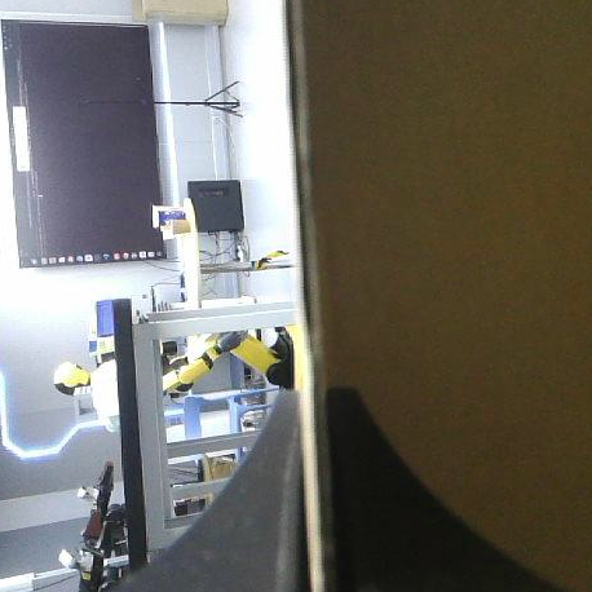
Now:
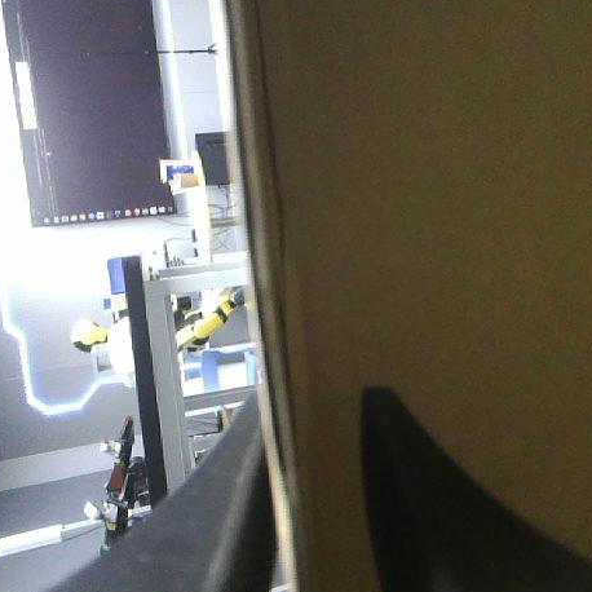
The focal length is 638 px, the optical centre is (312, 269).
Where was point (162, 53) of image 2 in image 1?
[159, 104]
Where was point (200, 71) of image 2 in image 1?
[195, 122]
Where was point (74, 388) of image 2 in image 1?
[53, 431]
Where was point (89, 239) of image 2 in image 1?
[76, 282]
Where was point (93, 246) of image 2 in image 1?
[79, 288]
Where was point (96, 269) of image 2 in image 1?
[82, 311]
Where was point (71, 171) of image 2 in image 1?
[62, 213]
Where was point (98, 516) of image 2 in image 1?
[73, 564]
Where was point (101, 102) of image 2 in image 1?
[96, 147]
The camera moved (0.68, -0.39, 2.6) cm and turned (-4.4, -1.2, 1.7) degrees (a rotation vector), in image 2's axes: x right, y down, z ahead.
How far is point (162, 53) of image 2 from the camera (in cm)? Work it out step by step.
In image 1: (159, 104)
Lens distortion: small
Corrected for the turn = (159, 104) rotated by (4.4, 1.2, -1.7) degrees = (164, 56)
Disparity in y = 56 − 53 = 3 px, too small to triangulate
Depth ≈ 473.3 cm
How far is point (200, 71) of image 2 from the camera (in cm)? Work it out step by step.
In image 1: (195, 122)
Lens distortion: small
Corrected for the turn = (195, 122) rotated by (4.4, 1.2, -1.7) degrees = (201, 73)
Disparity in y = 73 − 71 = 2 px, too small to triangulate
Depth ≈ 476.7 cm
